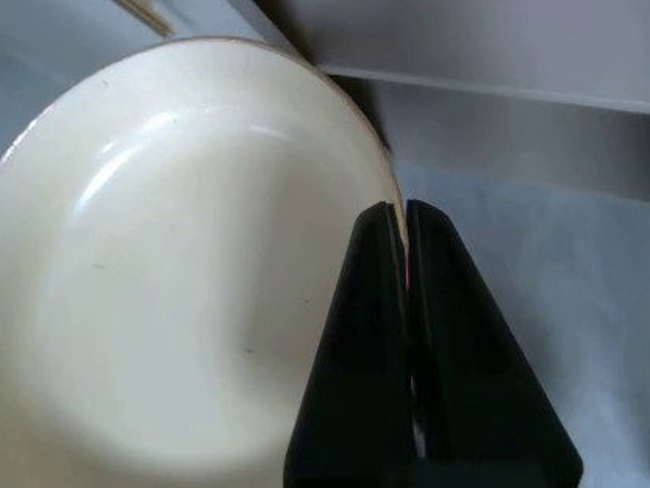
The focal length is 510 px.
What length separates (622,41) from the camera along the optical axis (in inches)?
14.84

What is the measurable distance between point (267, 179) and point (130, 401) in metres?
0.078

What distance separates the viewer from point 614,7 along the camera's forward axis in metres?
0.381

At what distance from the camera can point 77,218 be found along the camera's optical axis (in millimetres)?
169

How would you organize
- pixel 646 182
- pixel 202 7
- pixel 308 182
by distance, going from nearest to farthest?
1. pixel 308 182
2. pixel 202 7
3. pixel 646 182

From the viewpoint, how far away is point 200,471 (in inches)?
5.84

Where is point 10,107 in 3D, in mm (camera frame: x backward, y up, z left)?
(-665, 173, 394)

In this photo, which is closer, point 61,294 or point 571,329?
point 61,294

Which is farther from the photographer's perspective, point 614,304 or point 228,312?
point 614,304

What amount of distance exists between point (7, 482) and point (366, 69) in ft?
1.334

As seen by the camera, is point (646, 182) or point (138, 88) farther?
point (646, 182)

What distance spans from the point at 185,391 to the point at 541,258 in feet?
2.252

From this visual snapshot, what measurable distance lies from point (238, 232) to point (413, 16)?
0.368m

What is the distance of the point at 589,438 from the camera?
69.1 centimetres

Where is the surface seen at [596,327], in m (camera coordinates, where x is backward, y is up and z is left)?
(-0.700, -0.119, -0.386)

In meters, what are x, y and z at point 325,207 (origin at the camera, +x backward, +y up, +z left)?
(-0.146, 0.011, -0.001)

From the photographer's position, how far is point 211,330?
0.157 m

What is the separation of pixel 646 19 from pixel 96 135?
40.7cm

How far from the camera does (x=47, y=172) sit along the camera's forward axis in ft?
0.533

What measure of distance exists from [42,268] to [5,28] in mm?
454

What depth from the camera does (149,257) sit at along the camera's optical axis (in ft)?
0.540

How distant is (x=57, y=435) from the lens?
153 millimetres

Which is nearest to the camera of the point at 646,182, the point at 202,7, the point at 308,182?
the point at 308,182
